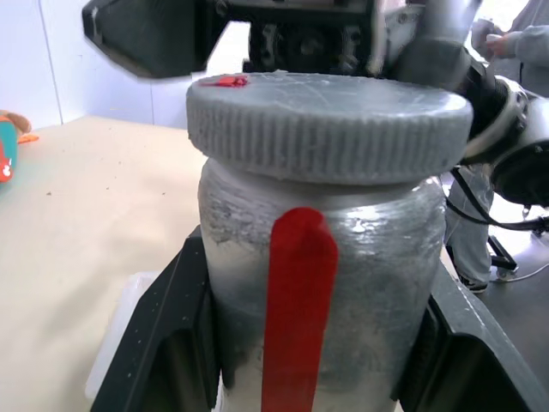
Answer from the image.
Next: point (x=127, y=221) or point (x=371, y=372), which is closer to the camera?
=> Point (x=371, y=372).
Calculate the distance from point (x=127, y=221) to point (x=212, y=247). In centimeters, please.
=> About 38.2 centimetres.
I want to know how far point (x=409, y=351) is from the camera. In centimeters, please.
=> About 6.4 centimetres.
At what distance from the camera does point (x=200, y=378) appear in centimeters?
=> About 6.1 centimetres.
Tell me whether point (x=298, y=27) is closer to the camera than point (x=451, y=307). True or false?
=> False.
Distance from point (x=451, y=307) to point (x=298, y=27) in centimeters?
=> About 10.5 centimetres.
Please give distance of point (x=371, y=372) from point (x=200, y=378). In centimeters, please.
=> About 3.1 centimetres.
